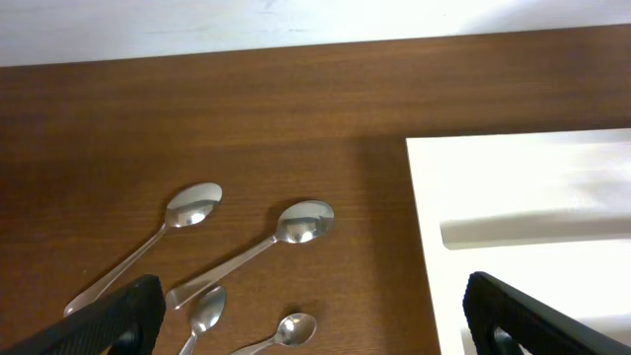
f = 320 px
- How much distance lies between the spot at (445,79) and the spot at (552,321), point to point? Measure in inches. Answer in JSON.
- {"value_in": 16.0}
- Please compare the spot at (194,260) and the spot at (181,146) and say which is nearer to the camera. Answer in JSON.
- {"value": "spot at (194,260)"}
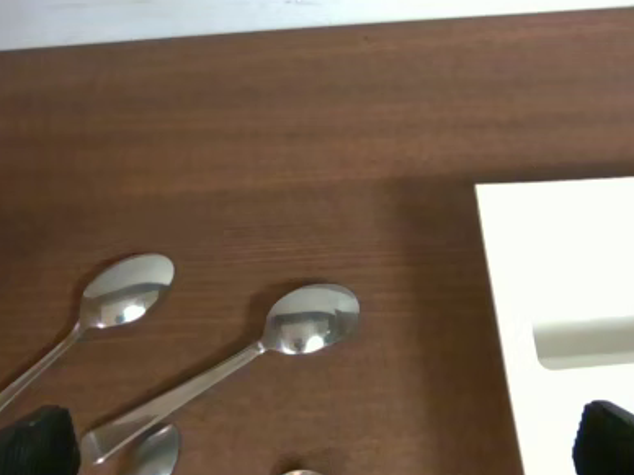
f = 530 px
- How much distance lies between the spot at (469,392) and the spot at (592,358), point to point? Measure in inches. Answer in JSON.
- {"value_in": 3.2}
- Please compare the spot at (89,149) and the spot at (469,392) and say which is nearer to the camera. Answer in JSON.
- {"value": "spot at (469,392)"}
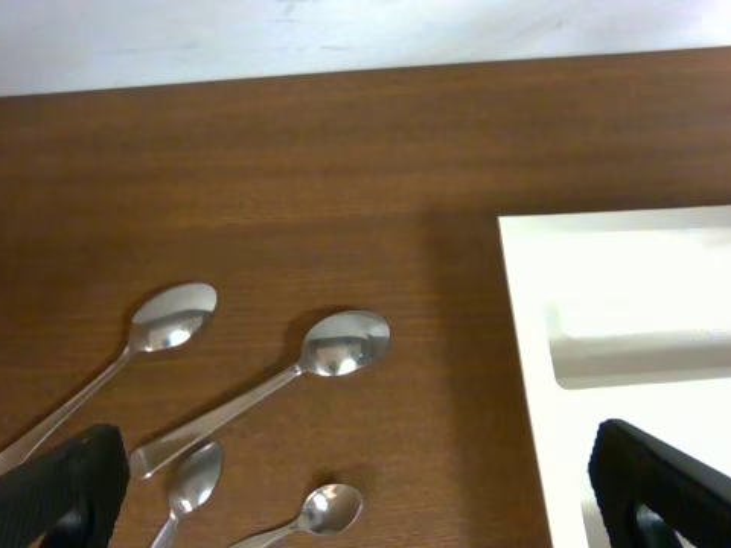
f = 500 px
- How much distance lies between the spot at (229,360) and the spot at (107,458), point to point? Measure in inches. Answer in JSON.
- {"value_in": 10.0}
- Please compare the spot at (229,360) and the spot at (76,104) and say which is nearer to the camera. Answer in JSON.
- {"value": "spot at (229,360)"}
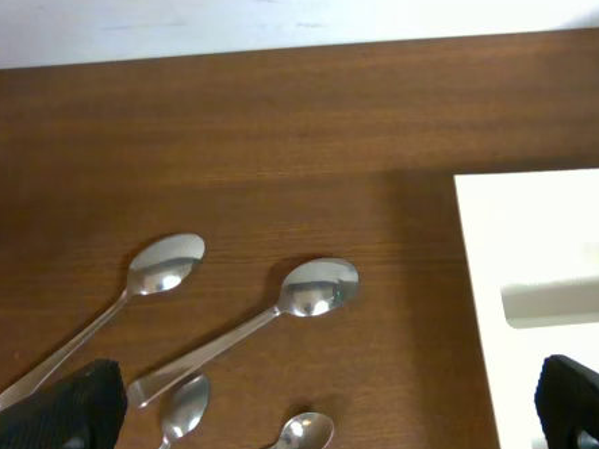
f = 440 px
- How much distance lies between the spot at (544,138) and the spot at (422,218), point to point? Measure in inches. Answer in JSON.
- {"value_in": 5.6}
